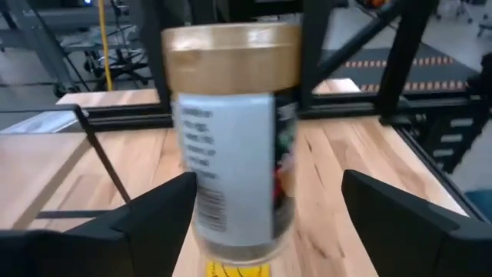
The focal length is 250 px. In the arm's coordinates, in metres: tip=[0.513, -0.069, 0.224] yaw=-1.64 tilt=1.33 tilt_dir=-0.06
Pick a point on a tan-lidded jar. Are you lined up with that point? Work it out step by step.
Tan-lidded jar: pixel (234, 146)
Going straight down, the gripper lands at: (271, 184)
Offset right in the picture ≈ -0.014 m
Offset up in the picture ≈ -0.003 m
Picture right, in the arm's axes = (cos(yaw), sin(yaw)) = (cos(-1.64), sin(-1.64)) = (-0.069, -0.998)
Picture up, in the arm's axes = (-sin(yaw), cos(yaw)) = (0.998, -0.069)
Move = offset right × picture right + offset up × picture up = -0.014 × (-0.069, -0.998) + (-0.003) × (0.998, -0.069) = (-0.002, 0.014) m
New position = tip + move = (0.513, -0.069) + (-0.002, 0.014) = (0.511, -0.055) m
Length of the move = √((-0.002)² + 0.014²) = 0.014 m
Lined up (within 0.02 m)? 0.014 < 0.02, so yes
